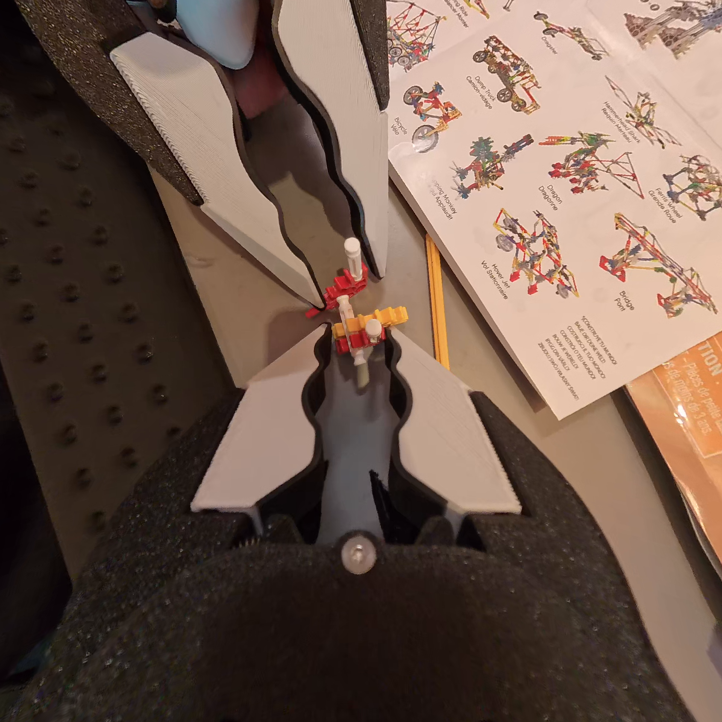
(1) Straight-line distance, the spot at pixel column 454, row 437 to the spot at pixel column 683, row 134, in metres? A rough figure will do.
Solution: 0.20 metres
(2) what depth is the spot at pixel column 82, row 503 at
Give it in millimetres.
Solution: 140 millimetres
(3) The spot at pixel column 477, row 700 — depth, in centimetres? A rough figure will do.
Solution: 4 centimetres
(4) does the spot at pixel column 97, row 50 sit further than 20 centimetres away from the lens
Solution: no
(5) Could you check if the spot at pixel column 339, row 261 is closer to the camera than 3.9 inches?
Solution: no
